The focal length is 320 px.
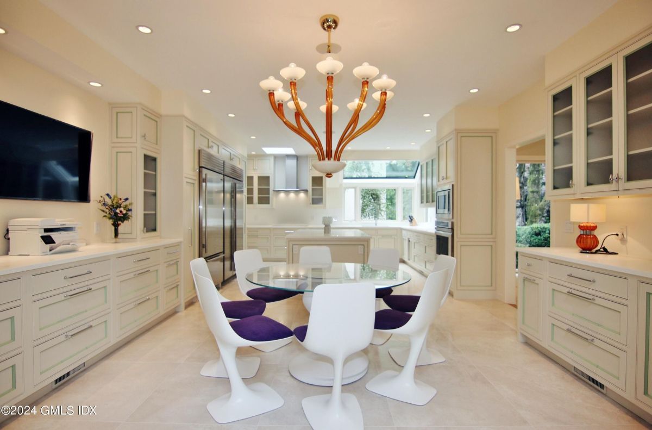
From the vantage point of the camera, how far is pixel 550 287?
2.54 metres

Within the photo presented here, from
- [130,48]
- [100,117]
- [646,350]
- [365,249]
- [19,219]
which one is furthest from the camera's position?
[365,249]

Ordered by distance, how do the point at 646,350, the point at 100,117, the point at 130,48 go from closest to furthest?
the point at 646,350, the point at 130,48, the point at 100,117

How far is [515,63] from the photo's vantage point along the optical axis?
3.12 meters

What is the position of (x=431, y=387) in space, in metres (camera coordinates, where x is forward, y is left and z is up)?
(2.16, -0.71, -1.16)

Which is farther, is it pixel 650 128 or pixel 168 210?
pixel 168 210

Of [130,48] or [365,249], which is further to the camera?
[365,249]

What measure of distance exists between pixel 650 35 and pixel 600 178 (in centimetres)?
93

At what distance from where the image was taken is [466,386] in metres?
2.20

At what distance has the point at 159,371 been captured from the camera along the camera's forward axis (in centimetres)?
239

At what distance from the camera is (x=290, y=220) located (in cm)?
801

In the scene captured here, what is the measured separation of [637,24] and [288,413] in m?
3.28

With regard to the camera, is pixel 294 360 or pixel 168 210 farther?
pixel 168 210

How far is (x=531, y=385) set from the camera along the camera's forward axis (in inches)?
87.4

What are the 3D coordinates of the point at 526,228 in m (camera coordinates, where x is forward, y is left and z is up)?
(7.08, -4.42, -0.30)

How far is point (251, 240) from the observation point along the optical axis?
759cm

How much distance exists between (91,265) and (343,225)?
5851mm

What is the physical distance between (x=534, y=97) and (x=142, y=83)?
4.30m

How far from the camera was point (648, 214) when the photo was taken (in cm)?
235

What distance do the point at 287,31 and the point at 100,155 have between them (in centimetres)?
234

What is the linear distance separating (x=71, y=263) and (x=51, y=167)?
102cm

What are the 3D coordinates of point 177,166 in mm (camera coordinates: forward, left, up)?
(3869, 1786, 588)

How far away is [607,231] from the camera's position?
2.72 m
